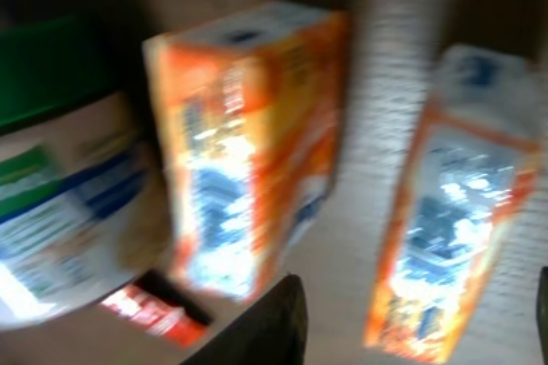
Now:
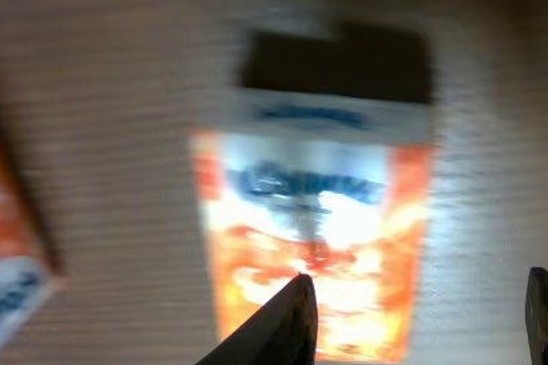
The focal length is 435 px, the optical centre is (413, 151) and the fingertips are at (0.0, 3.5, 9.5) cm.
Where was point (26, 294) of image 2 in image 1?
[319, 206]
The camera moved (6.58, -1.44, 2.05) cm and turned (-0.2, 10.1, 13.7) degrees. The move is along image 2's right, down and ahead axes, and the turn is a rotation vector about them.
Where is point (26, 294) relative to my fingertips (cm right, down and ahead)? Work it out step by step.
Match in image 1: (319, 206)
Lens distortion: small
Corrected for the turn = (319, 206) rotated by (0.2, -10.1, -13.7) degrees = (252, 239)
Disparity in x = 252 − 26 = 226 px
Pixels from centre = 252 − 413 = -161 px
Depth = (focal length × move right − pixels from centre × move ahead) ÷ disparity = (435 × 6.58 − (-161) × 2.05) ÷ 226 = (2862.3 − (-330.05)) ÷ 226 = 3192.35 ÷ 226 = 14.1 cm
Right of the camera ≈ -12.7 cm
Down from the camera ≈ 4.7 cm
Offset = (right, down, depth) − fingertips = (-12.7, 4.7, 14.1) − (0.0, 3.5, 9.5) = (-12.7, 1.2, 4.6) cm
If I closed now, would that point be between the fingertips? no
